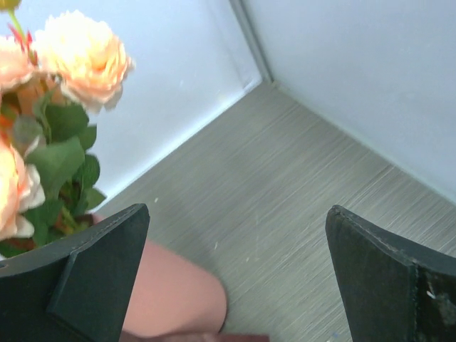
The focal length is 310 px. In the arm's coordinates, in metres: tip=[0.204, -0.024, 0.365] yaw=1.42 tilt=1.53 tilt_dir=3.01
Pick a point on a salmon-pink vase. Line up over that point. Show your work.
Salmon-pink vase: at (178, 303)
Spot straight below the gripper: (344, 337)
Gap right in the picture ~ -0.176 m
Gap up in the picture ~ 0.029 m
Picture right, in the arm's axes = (cos(yaw), sin(yaw)) = (cos(1.42), sin(1.42)) = (0.150, 0.989)
Picture up, in the arm's axes = (-sin(yaw), cos(yaw)) = (-0.989, 0.150)
Move = gap right * picture right + gap up * picture up = -0.176 * (0.150, 0.989) + 0.029 * (-0.989, 0.150) = (-0.055, -0.170) m
Target = tip + move = (0.204, -0.024) + (-0.055, -0.170) = (0.149, -0.194) m
Distance to move = sqrt((-0.055)**2 + (-0.170)**2) = 0.179 m
Lined up to begin with (within 0.02 m)? 0.179 >= 0.02, so no
